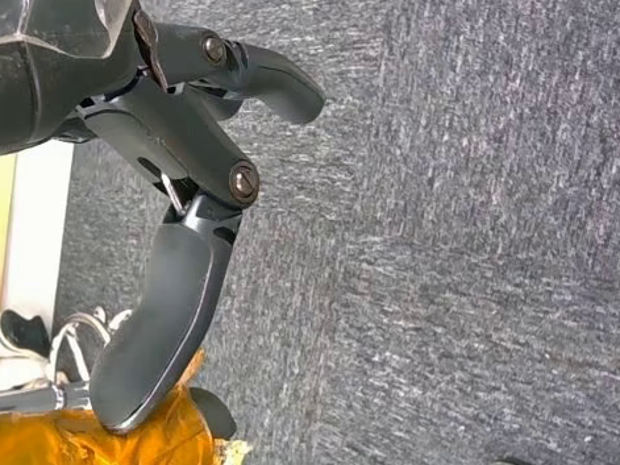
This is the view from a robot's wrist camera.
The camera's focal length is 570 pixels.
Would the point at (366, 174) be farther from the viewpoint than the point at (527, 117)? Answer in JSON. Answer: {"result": true}
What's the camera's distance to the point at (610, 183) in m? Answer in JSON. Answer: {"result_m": 0.551}
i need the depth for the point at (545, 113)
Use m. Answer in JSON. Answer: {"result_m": 0.591}
